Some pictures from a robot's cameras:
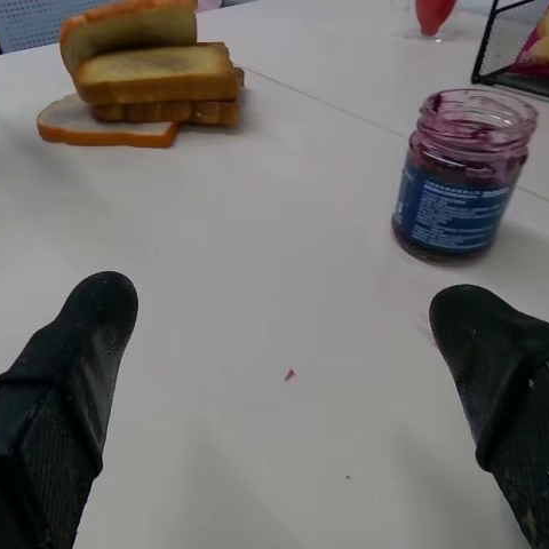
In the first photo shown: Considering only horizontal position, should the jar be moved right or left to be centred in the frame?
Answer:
Left.
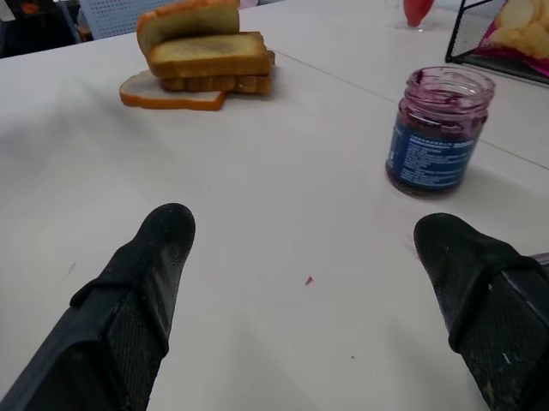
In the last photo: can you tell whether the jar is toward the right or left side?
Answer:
Right.
